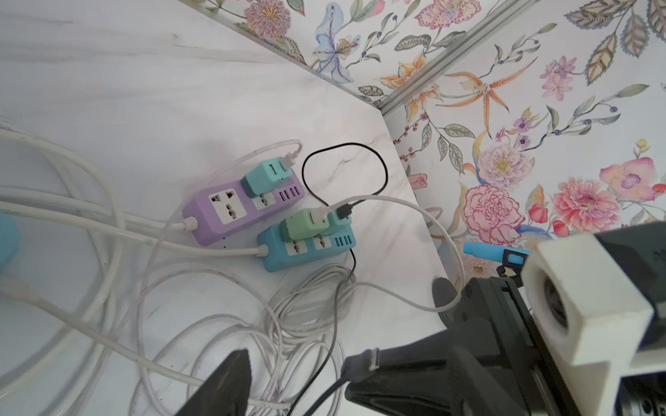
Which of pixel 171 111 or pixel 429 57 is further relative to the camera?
pixel 429 57

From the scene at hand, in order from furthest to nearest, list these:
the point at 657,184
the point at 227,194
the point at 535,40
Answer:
the point at 535,40 > the point at 657,184 > the point at 227,194

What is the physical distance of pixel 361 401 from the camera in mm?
150

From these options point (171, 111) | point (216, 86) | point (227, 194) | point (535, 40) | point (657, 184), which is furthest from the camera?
point (535, 40)

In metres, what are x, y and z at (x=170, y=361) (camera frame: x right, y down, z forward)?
(-0.137, 0.121, 0.264)

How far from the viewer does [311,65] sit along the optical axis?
2.332ft

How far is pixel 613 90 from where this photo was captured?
596 mm

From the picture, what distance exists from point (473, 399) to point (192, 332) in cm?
27.2

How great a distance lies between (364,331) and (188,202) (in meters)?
0.296

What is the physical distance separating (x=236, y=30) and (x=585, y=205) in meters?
0.798

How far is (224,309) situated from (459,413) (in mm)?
274

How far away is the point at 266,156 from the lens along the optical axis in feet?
1.487

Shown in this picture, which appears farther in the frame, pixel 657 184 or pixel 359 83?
pixel 359 83

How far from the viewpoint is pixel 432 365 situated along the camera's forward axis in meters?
0.143

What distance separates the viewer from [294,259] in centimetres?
36.9

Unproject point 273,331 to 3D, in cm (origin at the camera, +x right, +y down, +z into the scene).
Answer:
(-6.5, 12.7, 33.7)

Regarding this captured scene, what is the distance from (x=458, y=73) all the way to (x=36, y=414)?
0.950 m

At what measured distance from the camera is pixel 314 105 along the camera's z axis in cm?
61.9

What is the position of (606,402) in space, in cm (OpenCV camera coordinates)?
(10.2, 6.8, 10.6)

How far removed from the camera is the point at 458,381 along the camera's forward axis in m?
0.087

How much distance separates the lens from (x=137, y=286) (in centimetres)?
26.9

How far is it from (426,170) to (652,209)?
1.594 feet

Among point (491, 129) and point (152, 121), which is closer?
point (152, 121)
